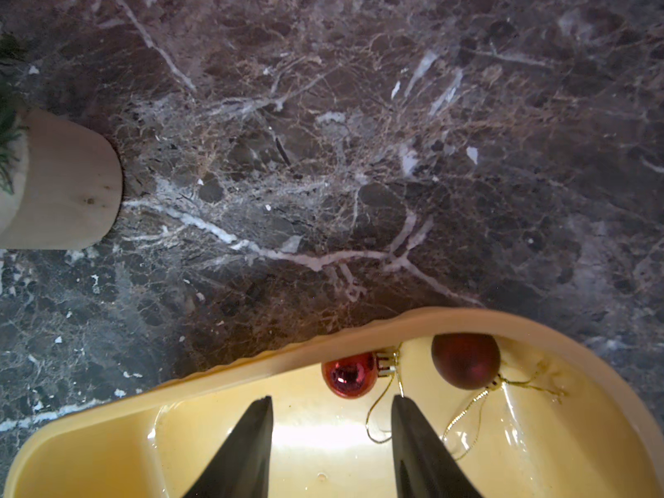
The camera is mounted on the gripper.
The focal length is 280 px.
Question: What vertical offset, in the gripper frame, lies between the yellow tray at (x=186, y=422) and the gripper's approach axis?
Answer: down by 3 in

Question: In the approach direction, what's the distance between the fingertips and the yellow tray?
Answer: 2 in

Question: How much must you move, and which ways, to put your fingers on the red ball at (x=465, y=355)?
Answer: right by 2 in, then up by 0 in, then forward by 1 in

